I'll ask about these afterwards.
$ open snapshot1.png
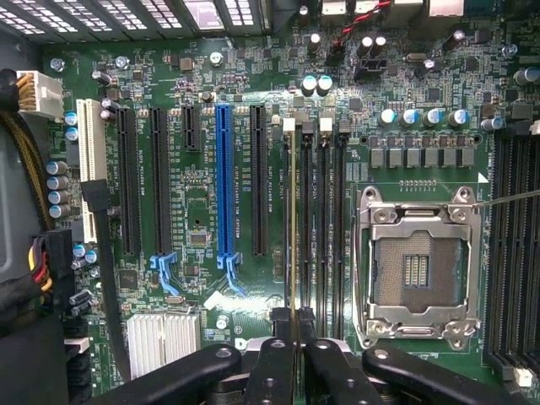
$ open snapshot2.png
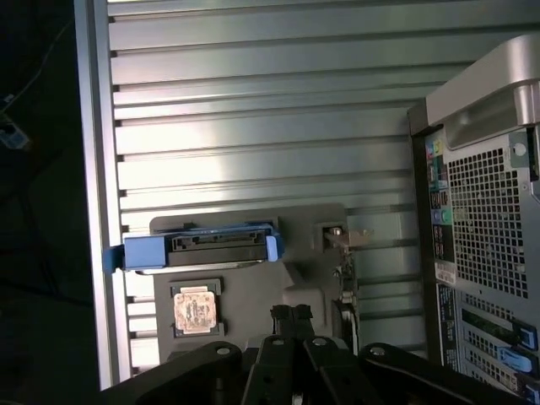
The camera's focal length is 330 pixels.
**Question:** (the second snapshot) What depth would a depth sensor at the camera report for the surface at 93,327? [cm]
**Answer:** 118.5

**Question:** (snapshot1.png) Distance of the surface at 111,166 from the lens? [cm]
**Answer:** 21.0

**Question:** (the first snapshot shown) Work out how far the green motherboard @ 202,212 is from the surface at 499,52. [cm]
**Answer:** 19.9

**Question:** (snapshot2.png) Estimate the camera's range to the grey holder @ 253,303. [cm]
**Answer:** 36.4

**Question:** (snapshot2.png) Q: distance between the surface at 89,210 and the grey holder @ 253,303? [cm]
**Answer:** 21.3

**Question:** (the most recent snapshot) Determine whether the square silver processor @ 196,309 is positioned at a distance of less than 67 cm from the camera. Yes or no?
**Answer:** yes

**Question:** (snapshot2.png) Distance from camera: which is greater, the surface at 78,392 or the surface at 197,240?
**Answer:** surface at 78,392

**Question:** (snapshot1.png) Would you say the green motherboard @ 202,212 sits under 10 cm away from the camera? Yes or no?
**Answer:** no

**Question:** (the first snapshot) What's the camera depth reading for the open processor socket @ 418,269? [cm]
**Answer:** 20.2

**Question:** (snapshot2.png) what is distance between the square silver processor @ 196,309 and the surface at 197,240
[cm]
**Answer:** 16.0

